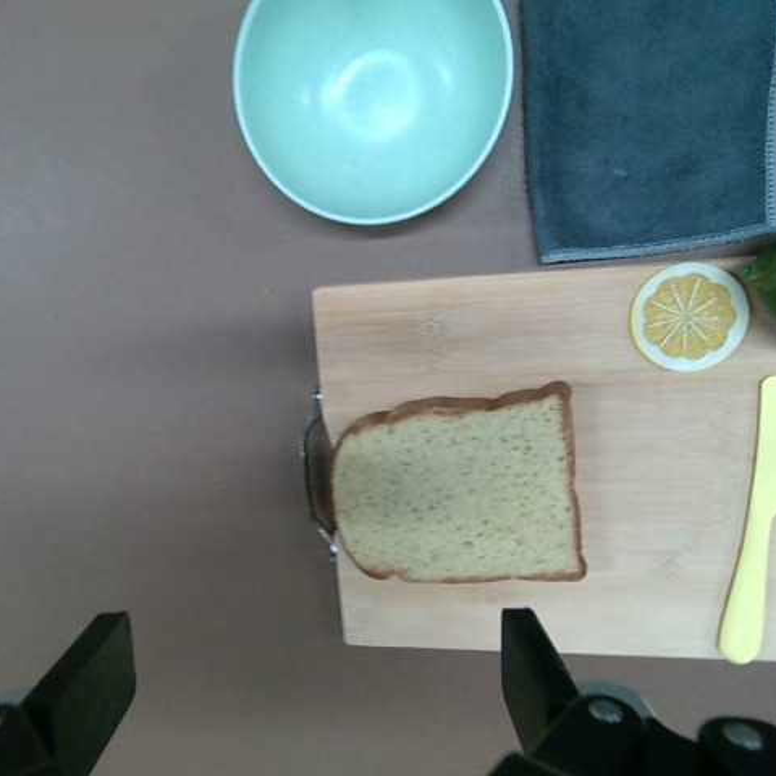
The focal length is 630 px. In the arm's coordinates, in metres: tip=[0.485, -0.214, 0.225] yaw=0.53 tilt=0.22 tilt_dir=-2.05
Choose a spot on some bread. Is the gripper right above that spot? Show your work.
Bread: pixel (450, 489)
Spot straight below the gripper: (403, 413)
Gap right in the image ≈ 0.028 m
Gap up in the image ≈ -0.044 m
Image right, in the arm's axes = (cos(yaw), sin(yaw)) = (cos(0.53), sin(0.53)) = (0.863, 0.506)
Image up, in the arm's axes = (-sin(yaw), cos(yaw)) = (-0.506, 0.863)
Move = gap right · image right + gap up · image up = 0.028 · (0.863, 0.506) + (-0.044) · (-0.506, 0.863) = (0.046, -0.024) m
Goal = tip + move = (0.485, -0.214) + (0.046, -0.024) = (0.531, -0.238) m
Length of the move = √(0.046² + (-0.024)²) = 0.052 m
Lined up (within 0.02 m)? 0.052 ≥ 0.02, so no
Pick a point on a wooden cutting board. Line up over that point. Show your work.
Wooden cutting board: pixel (663, 437)
Spot straight below the gripper: (403, 413)
Gap right in the image ≈ 0.146 m
Gap up in the image ≈ -0.012 m
Image right, in the arm's axes = (cos(yaw), sin(yaw)) = (cos(0.53), sin(0.53)) = (0.863, 0.506)
Image up, in the arm's axes = (-sin(yaw), cos(yaw)) = (-0.506, 0.863)
Move = gap right · image right + gap up · image up = 0.146 · (0.863, 0.506) + (-0.012) · (-0.506, 0.863) = (0.132, 0.064) m
Goal = tip + move = (0.485, -0.214) + (0.132, 0.064) = (0.617, -0.150) m
Length of the move = √(0.132² + 0.064²) = 0.147 m
Already lined up (within 0.02 m)? 0.147 ≥ 0.02, so no
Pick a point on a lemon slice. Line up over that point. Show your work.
Lemon slice: pixel (691, 314)
Spot straight below the gripper: (403, 413)
Gap right in the image ≈ 0.152 m
Gap up in the image ≈ 0.057 m
Image right, in the arm's axes = (cos(yaw), sin(yaw)) = (cos(0.53), sin(0.53)) = (0.863, 0.506)
Image up, in the arm's axes = (-sin(yaw), cos(yaw)) = (-0.506, 0.863)
Move = gap right · image right + gap up · image up = 0.152 · (0.863, 0.506) + 0.057 · (-0.506, 0.863) = (0.102, 0.126) m
Goal = tip + move = (0.485, -0.214) + (0.102, 0.126) = (0.587, -0.088) m
Length of the move = √(0.102² + 0.126²) = 0.162 m
Already lined up (within 0.02 m)? 0.162 ≥ 0.02, so no
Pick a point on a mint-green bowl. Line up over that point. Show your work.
Mint-green bowl: pixel (372, 104)
Spot straight below the gripper: (403, 413)
Gap right in the image ≈ -0.019 m
Gap up in the image ≈ 0.169 m
Image right, in the arm's axes = (cos(yaw), sin(yaw)) = (cos(0.53), sin(0.53)) = (0.863, 0.506)
Image up, in the arm's axes = (-sin(yaw), cos(yaw)) = (-0.506, 0.863)
Move = gap right · image right + gap up · image up = -0.019 · (0.863, 0.506) + 0.169 · (-0.506, 0.863) = (-0.102, 0.136) m
Goal = tip + move = (0.485, -0.214) + (-0.102, 0.136) = (0.383, -0.078) m
Length of the move = √((-0.102)² + 0.136²) = 0.170 m
Already lined up (within 0.02 m)? 0.170 ≥ 0.02, so no
